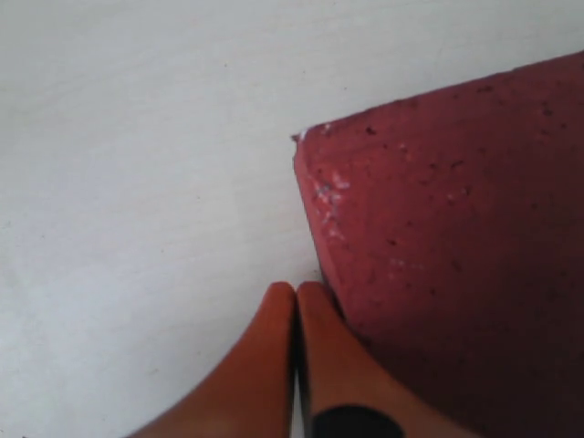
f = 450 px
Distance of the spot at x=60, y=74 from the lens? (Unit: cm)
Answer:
Approximately 14.7 cm
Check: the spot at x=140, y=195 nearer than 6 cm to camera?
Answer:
No
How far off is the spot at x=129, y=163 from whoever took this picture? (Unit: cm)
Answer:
Approximately 14.3 cm
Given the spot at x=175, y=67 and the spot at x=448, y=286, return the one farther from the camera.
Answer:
The spot at x=175, y=67
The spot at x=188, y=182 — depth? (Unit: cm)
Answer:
Approximately 14.2 cm
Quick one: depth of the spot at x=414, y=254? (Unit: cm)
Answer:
Approximately 9.6 cm
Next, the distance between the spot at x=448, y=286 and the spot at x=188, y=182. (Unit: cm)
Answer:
Approximately 8.4 cm
